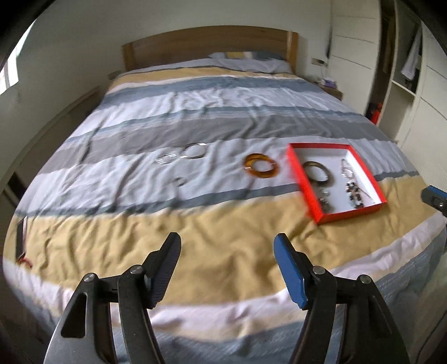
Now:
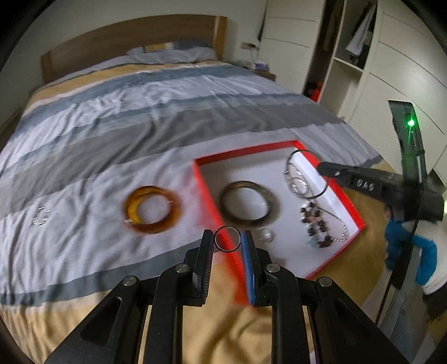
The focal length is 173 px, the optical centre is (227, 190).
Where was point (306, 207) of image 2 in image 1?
[350, 184]
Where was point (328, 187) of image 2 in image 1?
[366, 177]
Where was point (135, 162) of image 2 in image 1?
[247, 140]
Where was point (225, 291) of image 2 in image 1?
[301, 209]
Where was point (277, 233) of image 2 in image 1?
[331, 193]
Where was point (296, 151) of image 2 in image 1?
[349, 153]
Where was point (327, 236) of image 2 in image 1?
[361, 203]
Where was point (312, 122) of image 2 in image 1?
[364, 137]
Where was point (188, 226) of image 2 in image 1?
[283, 177]
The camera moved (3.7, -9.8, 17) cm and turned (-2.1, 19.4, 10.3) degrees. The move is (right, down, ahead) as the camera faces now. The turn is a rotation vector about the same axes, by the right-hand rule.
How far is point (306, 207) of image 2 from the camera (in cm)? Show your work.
Match in image 1: (350, 184)
Lens distortion: too large to triangulate
Estimated depth ≈ 25.2 cm
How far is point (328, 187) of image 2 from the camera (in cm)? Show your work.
Match in image 1: (366, 177)
Lens distortion: too large to triangulate
Estimated depth ≈ 26.5 cm
